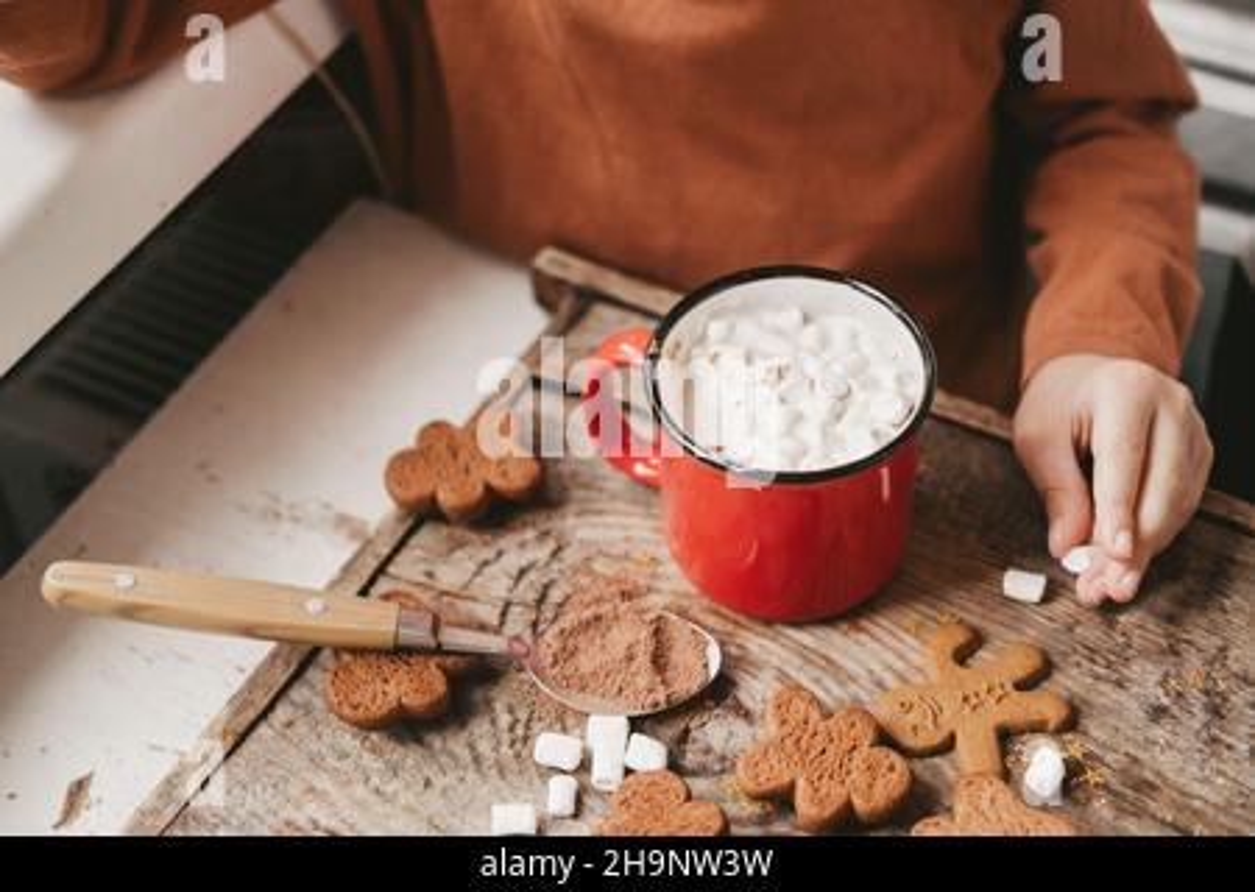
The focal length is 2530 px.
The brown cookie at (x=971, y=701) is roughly 0.056 metres across.
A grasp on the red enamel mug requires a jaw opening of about 0.102 metres.
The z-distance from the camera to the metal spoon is 0.751 metres.
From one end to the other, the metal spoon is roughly 0.198 metres.
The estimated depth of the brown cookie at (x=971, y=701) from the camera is 0.755 metres.
